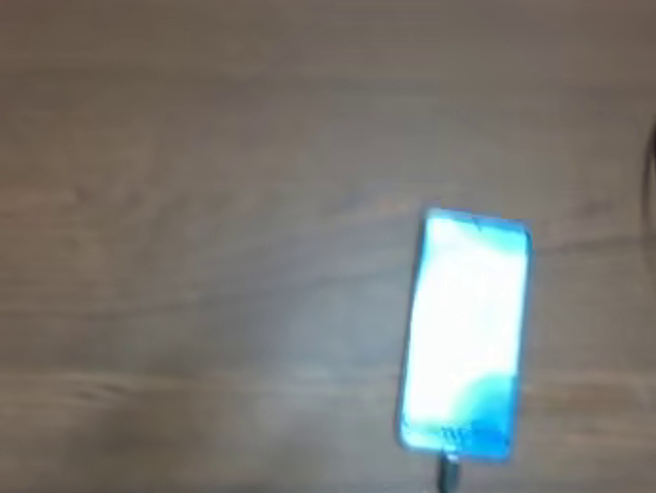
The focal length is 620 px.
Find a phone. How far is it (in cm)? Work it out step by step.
Position in the image: (461, 377)
Opposite edges: (451, 456), (481, 216)
Apparent size = sqrt((481 - 451)^2 + (456 - 216)^2) = 242 px
Actual size: about 16.4 cm
Distance from the camera = focal length * actual size / apparent size = 620 * 16.4 / 242 = 42.0 cm
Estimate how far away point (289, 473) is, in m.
0.401
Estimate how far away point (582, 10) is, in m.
0.468
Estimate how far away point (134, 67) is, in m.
0.430
